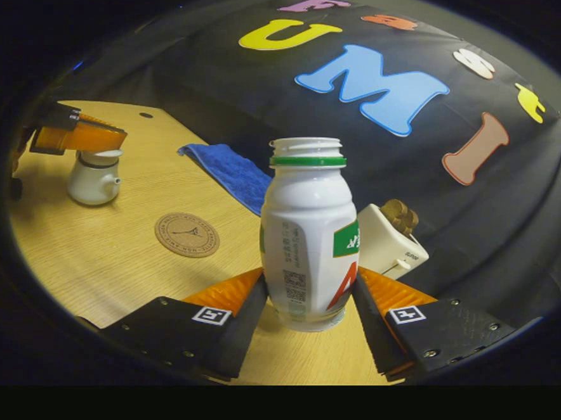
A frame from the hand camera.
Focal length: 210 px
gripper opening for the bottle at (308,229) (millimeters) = 52
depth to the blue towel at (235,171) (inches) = 15.6
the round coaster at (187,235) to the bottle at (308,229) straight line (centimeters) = 18.0
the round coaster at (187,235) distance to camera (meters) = 0.212
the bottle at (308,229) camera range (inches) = 3.7
